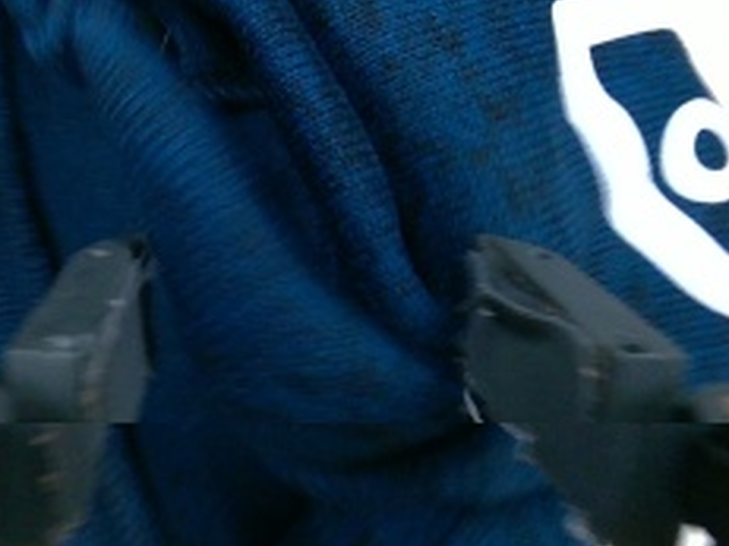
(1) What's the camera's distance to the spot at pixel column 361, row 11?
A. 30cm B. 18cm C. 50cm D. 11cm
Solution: D
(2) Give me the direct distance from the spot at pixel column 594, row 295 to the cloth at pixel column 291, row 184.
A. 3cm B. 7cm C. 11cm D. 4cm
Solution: D
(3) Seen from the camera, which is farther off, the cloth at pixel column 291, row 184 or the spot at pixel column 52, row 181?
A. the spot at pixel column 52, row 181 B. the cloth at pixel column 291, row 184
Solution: A
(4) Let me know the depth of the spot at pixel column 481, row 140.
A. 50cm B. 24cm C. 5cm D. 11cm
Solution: D
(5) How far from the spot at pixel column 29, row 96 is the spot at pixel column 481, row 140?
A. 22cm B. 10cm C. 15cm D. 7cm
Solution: B
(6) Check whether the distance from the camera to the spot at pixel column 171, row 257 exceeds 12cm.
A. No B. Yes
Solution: A
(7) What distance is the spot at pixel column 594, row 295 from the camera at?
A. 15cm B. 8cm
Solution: B
